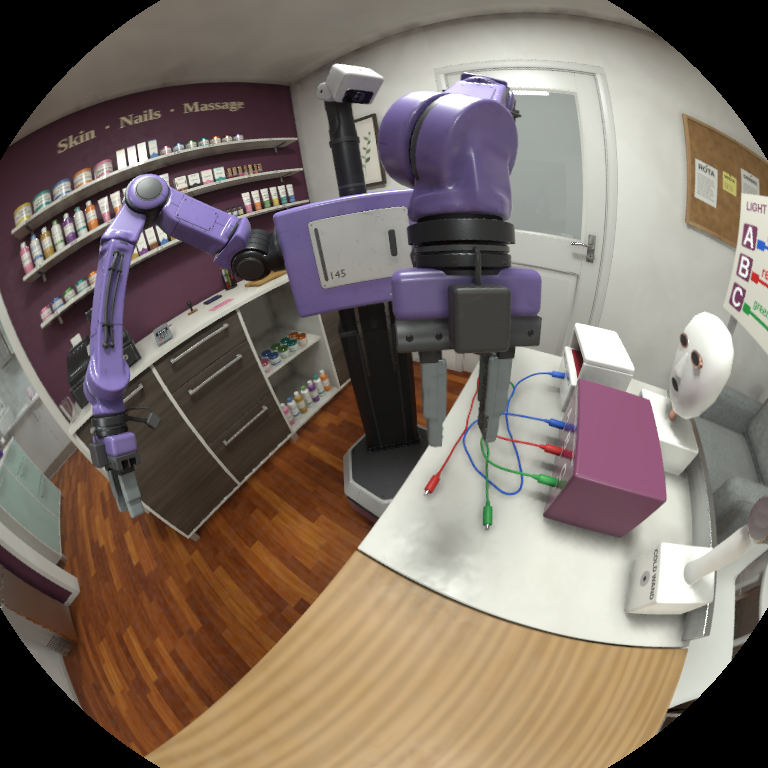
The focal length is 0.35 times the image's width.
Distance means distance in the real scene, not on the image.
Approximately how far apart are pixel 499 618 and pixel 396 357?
0.773 meters

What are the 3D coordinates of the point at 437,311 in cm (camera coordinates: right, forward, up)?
(3.1, 15.0, 4.2)

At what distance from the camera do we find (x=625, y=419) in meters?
0.275

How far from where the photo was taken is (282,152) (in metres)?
1.313

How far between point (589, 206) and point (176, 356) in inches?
78.65

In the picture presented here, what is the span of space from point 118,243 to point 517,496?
0.754 m

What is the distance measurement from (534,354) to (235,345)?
3.873 feet

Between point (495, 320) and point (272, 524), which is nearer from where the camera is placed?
point (495, 320)

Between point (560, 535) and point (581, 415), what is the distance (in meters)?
0.176

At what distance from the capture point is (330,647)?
0.212 meters

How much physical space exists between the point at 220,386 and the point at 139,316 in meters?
0.690

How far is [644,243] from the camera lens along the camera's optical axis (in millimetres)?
728

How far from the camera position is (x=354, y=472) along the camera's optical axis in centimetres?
108.7

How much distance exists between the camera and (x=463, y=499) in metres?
0.365

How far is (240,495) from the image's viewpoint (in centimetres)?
130.0

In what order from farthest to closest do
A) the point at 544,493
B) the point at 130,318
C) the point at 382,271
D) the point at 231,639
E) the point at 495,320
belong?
the point at 130,318, the point at 231,639, the point at 382,271, the point at 544,493, the point at 495,320

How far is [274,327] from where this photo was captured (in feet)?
5.932

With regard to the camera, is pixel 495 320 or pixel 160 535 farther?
pixel 160 535

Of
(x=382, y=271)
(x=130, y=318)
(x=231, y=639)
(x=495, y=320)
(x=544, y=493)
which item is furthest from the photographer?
(x=130, y=318)

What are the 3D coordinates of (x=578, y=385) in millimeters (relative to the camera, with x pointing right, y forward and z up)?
(311, 351, -2)

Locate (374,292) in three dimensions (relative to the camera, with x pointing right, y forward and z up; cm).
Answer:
(-2.0, 55.4, 19.7)

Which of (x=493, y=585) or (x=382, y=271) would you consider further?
(x=382, y=271)

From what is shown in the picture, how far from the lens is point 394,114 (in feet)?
0.325
